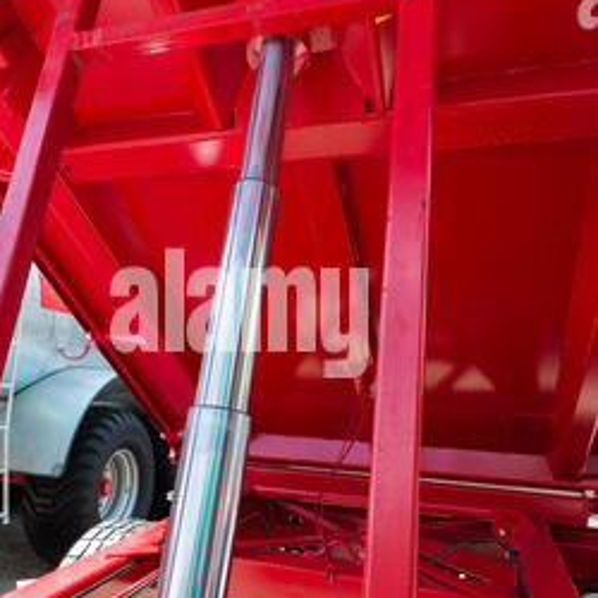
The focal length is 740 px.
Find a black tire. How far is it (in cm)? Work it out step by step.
Location: (84, 479)
Edges: (32, 546), (139, 419)
Apparent span = sqrt((139 - 32)^2 + (546 - 419)^2) = 166 px
Physical span ≈ 100.0 cm
Distance from the camera = focal length * physical span / apparent span = 740 * 100.0 / 166 = 445.8 cm
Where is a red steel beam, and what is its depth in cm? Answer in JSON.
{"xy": [398, 393], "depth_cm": 122.9}
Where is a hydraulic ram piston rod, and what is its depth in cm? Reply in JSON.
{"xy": [221, 410], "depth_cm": 153.3}
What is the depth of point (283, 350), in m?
2.974
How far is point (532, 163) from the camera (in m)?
2.193
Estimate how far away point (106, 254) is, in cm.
270.7
